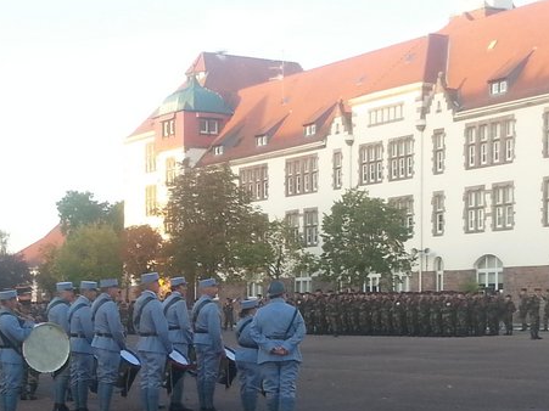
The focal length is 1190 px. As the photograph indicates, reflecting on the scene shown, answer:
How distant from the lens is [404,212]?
6051 cm

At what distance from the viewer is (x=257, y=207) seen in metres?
72.6

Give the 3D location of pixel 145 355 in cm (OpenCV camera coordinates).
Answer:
(-160, 187, 1475)

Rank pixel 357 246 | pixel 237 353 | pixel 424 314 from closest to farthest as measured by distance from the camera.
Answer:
pixel 237 353 < pixel 424 314 < pixel 357 246

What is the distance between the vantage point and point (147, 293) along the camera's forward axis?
15.1 meters

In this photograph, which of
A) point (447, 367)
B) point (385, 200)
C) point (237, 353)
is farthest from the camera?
point (385, 200)

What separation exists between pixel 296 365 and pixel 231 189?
45.9 meters

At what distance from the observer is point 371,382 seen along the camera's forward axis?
2073 centimetres

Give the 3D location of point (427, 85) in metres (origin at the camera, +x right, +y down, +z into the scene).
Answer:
(8.10, -6.34, 63.70)

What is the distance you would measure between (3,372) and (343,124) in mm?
54839

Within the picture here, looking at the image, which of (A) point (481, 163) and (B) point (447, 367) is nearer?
(B) point (447, 367)

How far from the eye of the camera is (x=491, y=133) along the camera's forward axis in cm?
5932

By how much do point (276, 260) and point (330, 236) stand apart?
7801 millimetres

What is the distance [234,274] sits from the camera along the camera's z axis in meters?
61.0

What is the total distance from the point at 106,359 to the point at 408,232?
140ft

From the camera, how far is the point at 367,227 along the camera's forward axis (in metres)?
55.1

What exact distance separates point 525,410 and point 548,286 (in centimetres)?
4062

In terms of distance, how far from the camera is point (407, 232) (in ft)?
186

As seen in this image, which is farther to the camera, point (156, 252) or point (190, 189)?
point (156, 252)

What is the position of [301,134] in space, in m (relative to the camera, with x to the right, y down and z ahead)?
(1.64, -4.38, 73.55)

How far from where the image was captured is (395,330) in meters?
42.5

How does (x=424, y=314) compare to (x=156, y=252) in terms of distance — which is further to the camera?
(x=156, y=252)

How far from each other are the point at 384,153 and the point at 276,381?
52842 mm
